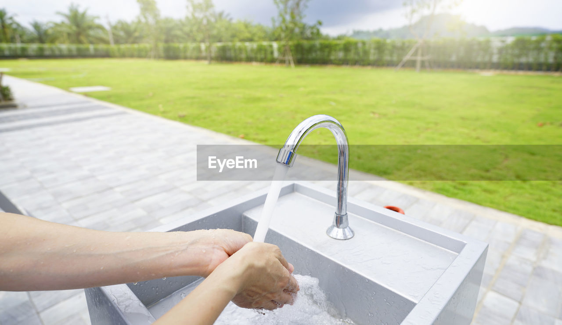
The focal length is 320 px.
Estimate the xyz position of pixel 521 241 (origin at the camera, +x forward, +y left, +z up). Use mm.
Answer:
(2357, -1760, -577)

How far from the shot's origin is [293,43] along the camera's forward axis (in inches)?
757

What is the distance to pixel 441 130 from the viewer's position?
17.7 ft

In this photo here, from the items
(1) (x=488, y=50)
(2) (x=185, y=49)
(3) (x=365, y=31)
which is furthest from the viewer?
(2) (x=185, y=49)

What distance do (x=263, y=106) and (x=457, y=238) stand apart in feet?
22.3

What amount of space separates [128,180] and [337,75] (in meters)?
11.8

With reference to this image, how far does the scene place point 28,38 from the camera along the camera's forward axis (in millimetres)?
42000

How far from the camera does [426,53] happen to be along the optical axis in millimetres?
15734

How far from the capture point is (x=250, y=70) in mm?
17250

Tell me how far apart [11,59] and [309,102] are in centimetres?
3806

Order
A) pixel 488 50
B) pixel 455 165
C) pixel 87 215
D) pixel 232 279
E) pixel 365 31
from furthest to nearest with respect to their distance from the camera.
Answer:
pixel 365 31, pixel 488 50, pixel 455 165, pixel 87 215, pixel 232 279

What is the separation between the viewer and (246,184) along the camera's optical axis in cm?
338

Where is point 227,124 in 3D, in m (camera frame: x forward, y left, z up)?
(5.94, 0.99, 0.71)

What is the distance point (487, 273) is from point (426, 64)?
1530cm

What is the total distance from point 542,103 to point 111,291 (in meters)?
9.23

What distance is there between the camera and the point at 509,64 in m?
13.7

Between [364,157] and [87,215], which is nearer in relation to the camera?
[87,215]

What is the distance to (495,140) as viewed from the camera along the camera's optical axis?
488 centimetres

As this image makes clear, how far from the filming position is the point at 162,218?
272 centimetres

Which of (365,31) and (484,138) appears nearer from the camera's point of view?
(484,138)

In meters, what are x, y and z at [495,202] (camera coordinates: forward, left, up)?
(2.98, -1.99, -0.37)

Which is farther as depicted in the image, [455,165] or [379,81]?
[379,81]

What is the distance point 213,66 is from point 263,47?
3.49 metres
